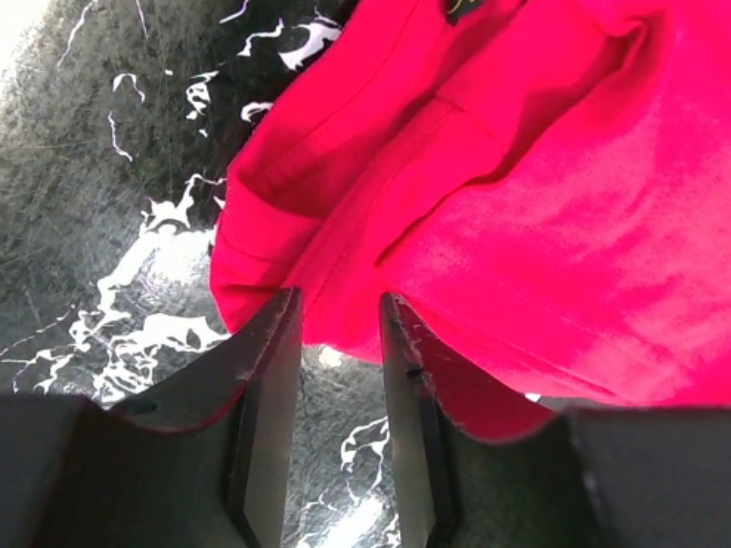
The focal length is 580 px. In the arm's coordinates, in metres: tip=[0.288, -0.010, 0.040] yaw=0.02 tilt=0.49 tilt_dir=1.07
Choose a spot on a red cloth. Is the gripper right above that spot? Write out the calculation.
Red cloth: pixel (573, 170)
Where the gripper would land: (331, 285)
Offset right in the picture ≈ 0.065 m
Offset up in the picture ≈ 0.031 m
Picture right, in the arm's axes = (cos(yaw), sin(yaw)) = (cos(0.02), sin(0.02)) = (1.000, 0.020)
Picture up, in the arm's axes = (-sin(yaw), cos(yaw)) = (-0.020, 1.000)
Move = offset right × picture right + offset up × picture up = 0.065 × (1.000, 0.020) + 0.031 × (-0.020, 1.000) = (0.064, 0.032) m
Goal = tip + move = (0.288, -0.010) + (0.064, 0.032) = (0.352, 0.022) m
Distance to move = √(0.064² + 0.032²) = 0.072 m
Lined up (within 0.02 m)? 0.072 ≥ 0.02, so no
